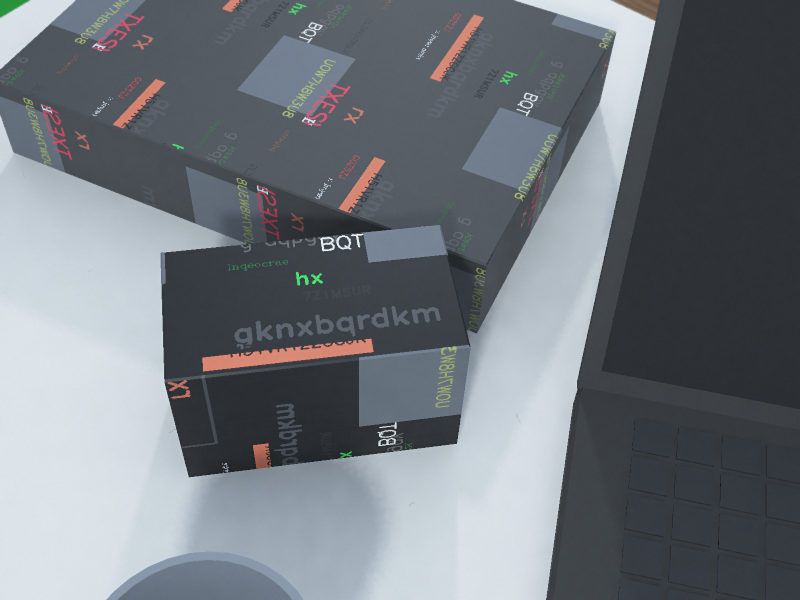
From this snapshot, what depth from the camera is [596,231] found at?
1.824 feet

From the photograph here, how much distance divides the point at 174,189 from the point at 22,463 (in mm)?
154

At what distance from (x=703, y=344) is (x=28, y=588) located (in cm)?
29.9

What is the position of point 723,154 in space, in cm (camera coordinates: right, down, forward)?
(13.2, -5.9, 43.7)

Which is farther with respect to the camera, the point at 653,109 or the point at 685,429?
the point at 685,429

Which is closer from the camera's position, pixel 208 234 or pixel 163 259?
pixel 163 259

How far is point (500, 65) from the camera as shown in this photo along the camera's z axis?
0.56m

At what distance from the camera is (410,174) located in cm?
50.5

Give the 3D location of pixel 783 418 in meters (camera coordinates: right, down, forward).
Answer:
(0.169, 0.052, 0.471)

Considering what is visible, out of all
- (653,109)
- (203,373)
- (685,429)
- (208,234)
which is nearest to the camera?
(203,373)

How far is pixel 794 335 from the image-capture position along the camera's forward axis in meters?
0.46

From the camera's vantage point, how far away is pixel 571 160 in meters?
0.59

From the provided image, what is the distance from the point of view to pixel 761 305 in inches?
17.91

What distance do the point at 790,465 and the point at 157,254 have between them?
31.4 centimetres

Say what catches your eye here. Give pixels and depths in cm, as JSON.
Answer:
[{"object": "box", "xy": [313, 349], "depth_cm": 41.2}]

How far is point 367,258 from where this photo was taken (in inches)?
17.38

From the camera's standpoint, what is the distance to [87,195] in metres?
0.56

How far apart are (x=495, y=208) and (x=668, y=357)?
103 mm
